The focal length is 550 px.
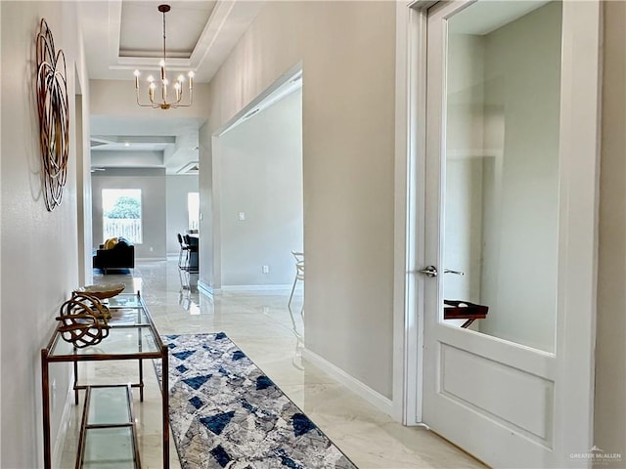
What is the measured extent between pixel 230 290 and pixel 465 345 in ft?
21.9

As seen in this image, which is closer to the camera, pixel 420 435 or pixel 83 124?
pixel 420 435

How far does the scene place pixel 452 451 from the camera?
276cm

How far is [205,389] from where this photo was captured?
377 cm

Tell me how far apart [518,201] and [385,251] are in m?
0.94

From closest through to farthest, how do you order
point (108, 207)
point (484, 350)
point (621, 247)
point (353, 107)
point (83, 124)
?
1. point (621, 247)
2. point (484, 350)
3. point (353, 107)
4. point (83, 124)
5. point (108, 207)

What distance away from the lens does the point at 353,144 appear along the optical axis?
3725mm

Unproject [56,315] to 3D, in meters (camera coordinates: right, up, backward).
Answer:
(-1.32, -0.42, -2.85)

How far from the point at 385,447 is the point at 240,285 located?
21.7 feet

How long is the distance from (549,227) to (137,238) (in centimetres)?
1628

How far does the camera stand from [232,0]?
18.1 feet

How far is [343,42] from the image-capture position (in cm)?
384

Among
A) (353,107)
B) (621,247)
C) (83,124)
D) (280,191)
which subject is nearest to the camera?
(621,247)

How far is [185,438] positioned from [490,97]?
7.73 feet

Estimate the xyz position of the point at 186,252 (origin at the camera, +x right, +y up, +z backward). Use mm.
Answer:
(-3205, -458, -14008)

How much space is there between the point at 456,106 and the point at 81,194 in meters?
4.29

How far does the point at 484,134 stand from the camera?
281 centimetres

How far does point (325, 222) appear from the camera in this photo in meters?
4.22

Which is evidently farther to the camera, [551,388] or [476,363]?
[476,363]

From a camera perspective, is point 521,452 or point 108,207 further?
point 108,207

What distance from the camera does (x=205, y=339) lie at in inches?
212

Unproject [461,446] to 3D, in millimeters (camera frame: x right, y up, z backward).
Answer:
(741, -1059, -2770)

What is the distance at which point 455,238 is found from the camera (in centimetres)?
292
